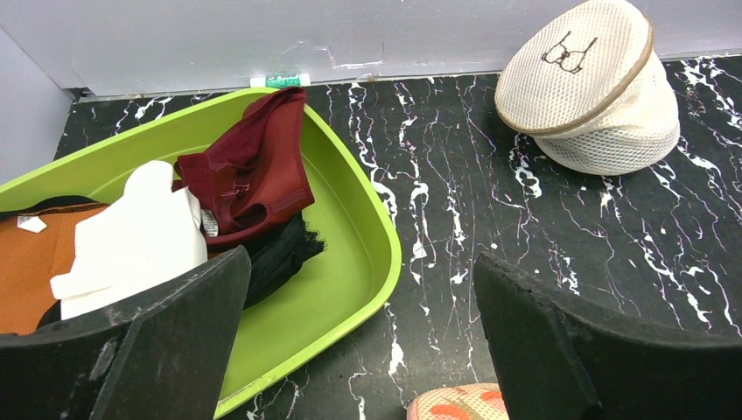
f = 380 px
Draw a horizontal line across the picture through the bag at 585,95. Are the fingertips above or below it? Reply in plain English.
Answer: The fingertips appear below the bag at 585,95 in the picture.
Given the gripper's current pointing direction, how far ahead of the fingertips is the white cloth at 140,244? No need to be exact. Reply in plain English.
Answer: Measured along the approach axis, the fingertips are short of the white cloth at 140,244 by 3 inches.
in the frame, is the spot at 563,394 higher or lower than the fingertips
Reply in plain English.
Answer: The spot at 563,394 is lower in the frame.
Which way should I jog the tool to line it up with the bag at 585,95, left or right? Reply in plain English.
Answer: The side of the gripper that the bag at 585,95 is on is the right.
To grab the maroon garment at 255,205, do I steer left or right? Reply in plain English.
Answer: In this image, the maroon garment sits on the gripper's left.
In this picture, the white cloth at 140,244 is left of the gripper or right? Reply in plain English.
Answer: The lateral correction needed for the white cloth at 140,244 is to the left.
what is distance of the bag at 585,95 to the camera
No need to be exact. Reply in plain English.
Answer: The depth at the bag at 585,95 is 14 inches.
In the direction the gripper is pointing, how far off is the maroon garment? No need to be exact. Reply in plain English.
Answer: The maroon garment lies ahead of the gripper tips, along the gripper axis, by 5 inches.
